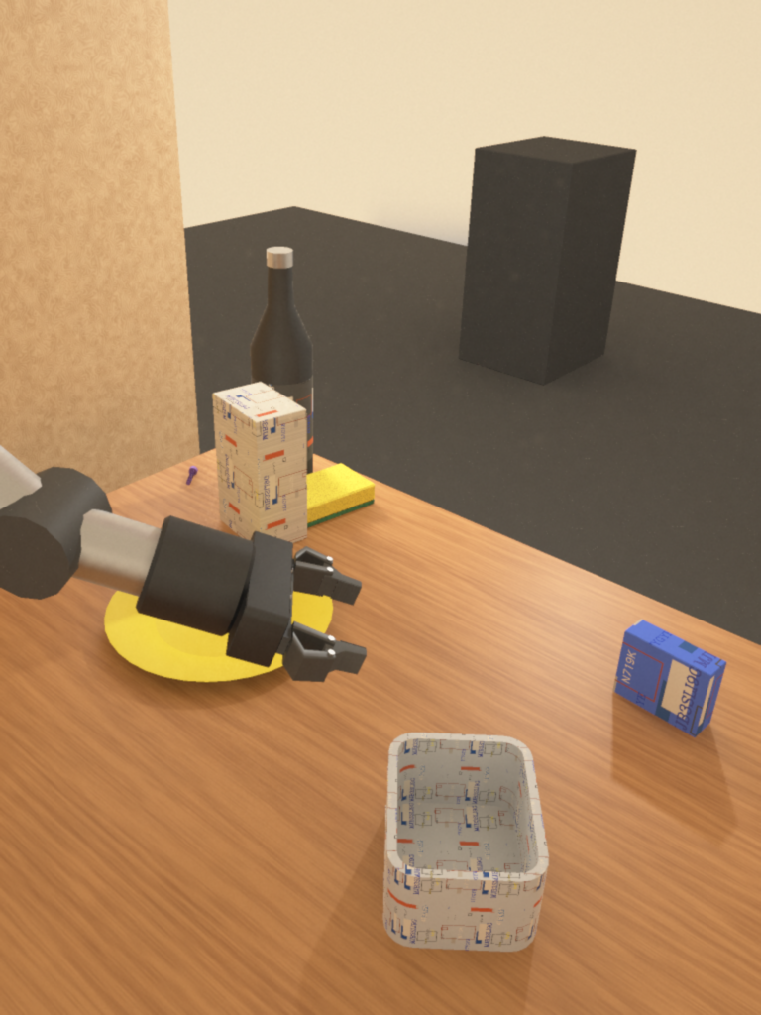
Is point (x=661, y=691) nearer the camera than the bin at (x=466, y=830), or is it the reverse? the bin at (x=466, y=830)
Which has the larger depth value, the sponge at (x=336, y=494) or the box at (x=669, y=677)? the sponge
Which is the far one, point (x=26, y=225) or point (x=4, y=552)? point (x=26, y=225)
